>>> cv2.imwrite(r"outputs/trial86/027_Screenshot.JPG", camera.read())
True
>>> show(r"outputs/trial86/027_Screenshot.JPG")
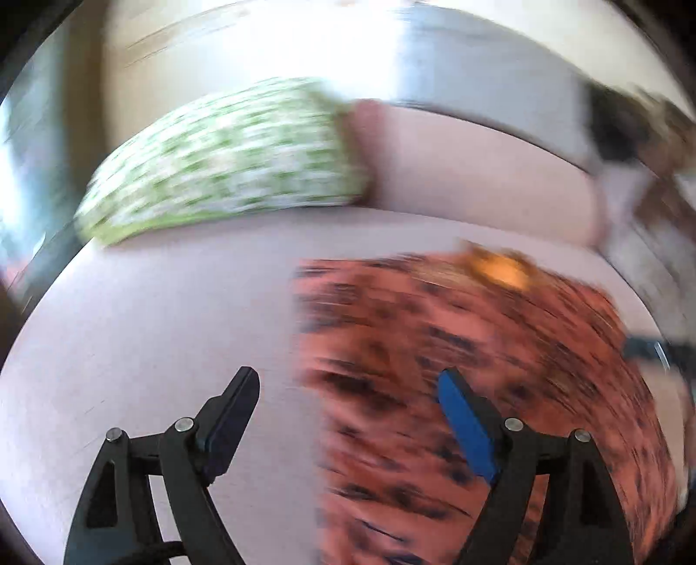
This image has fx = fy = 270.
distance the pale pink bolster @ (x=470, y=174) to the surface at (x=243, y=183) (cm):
44
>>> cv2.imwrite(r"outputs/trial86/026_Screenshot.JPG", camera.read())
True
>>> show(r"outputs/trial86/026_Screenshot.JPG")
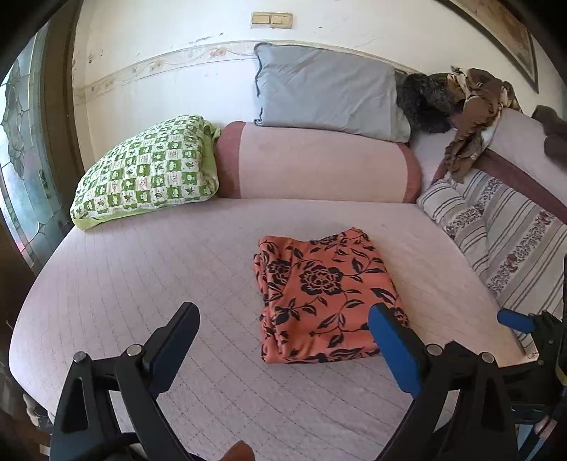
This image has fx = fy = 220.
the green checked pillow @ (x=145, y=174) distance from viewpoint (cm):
49
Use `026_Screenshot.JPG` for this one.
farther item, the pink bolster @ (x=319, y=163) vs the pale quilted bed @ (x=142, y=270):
pink bolster
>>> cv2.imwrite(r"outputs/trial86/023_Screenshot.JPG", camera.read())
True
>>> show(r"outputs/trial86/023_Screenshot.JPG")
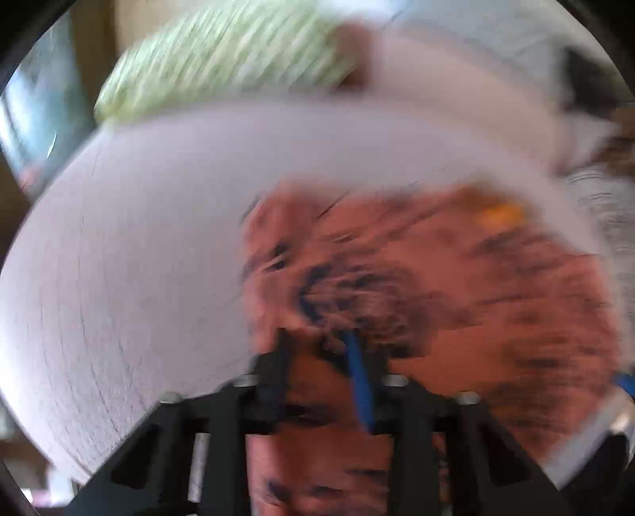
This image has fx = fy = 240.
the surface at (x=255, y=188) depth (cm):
27
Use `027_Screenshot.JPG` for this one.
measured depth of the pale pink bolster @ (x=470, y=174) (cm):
48
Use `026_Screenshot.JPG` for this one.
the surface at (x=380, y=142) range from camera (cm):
70
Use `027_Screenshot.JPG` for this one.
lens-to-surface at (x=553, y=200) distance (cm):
48
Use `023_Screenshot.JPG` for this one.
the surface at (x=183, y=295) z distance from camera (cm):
20
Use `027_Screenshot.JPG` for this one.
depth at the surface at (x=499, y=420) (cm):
7
